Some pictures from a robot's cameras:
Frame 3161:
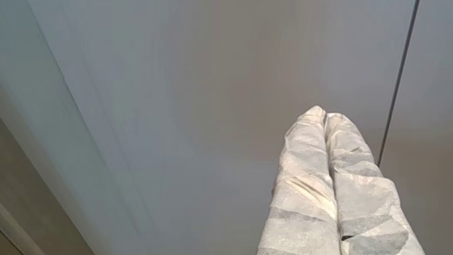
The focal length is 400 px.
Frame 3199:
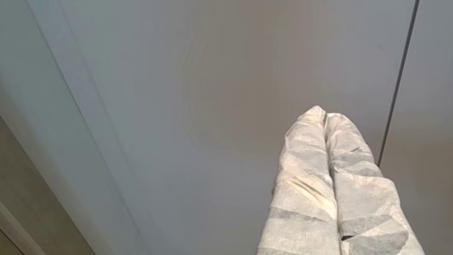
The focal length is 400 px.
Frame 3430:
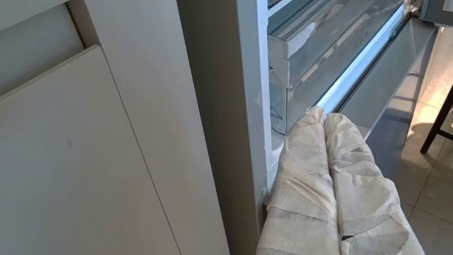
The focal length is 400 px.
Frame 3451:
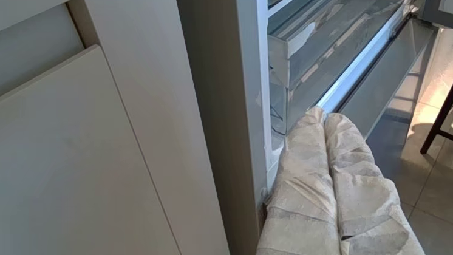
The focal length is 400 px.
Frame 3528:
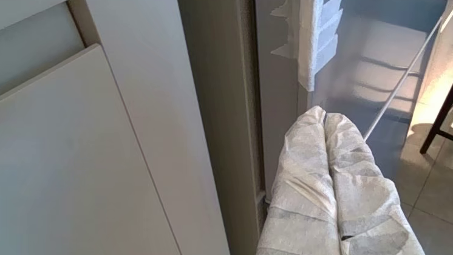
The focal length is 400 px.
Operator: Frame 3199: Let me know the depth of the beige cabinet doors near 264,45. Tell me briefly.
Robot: Measured from the camera, the beige cabinet doors near 264,45 is 58.7cm away.
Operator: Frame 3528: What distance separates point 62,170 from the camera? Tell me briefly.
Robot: The depth of point 62,170 is 29.1cm.
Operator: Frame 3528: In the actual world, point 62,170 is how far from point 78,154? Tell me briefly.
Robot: Measured in 3D, the distance from point 62,170 to point 78,154 is 1.5cm.
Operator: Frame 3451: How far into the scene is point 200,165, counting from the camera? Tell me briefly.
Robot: Relative to the camera, point 200,165 sits at a depth of 43.5cm.
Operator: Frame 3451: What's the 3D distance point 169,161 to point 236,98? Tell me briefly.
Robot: The distance separating point 169,161 and point 236,98 is roughly 9.4cm.
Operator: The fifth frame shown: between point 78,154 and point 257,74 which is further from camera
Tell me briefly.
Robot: Of point 78,154 and point 257,74, the camera is farther from point 257,74.
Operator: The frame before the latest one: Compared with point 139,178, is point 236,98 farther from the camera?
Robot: yes
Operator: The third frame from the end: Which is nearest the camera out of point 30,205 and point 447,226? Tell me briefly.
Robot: Looking at point 30,205 and point 447,226, the camera sits closer to point 30,205.
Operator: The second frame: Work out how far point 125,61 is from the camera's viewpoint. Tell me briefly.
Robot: Point 125,61 sits 72.0cm from the camera.
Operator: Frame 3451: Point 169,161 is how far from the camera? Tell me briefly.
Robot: In camera coordinates, point 169,161 has a depth of 38.7cm.
